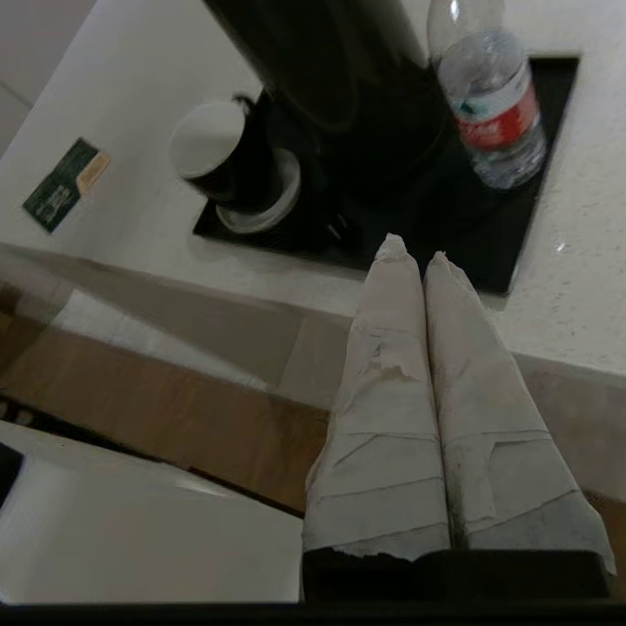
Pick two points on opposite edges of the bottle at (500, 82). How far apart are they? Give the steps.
Real size: about 6.0 cm
Edge pixels: (448, 103), (530, 71)
Size in pixels = sqrt((530 - 448)^2 + (103 - 71)^2) = 88 px
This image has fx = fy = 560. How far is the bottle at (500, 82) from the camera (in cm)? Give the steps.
Distance = focal length * real size / size in pixels = 560 * 6.0 / 88 = 38.2 cm
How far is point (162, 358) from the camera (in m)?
1.998
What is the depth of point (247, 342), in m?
1.469
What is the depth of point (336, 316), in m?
0.528
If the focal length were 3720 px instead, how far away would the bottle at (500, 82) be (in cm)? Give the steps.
Distance = focal length * real size / size in pixels = 3720 * 6.0 / 88 = 253.6 cm
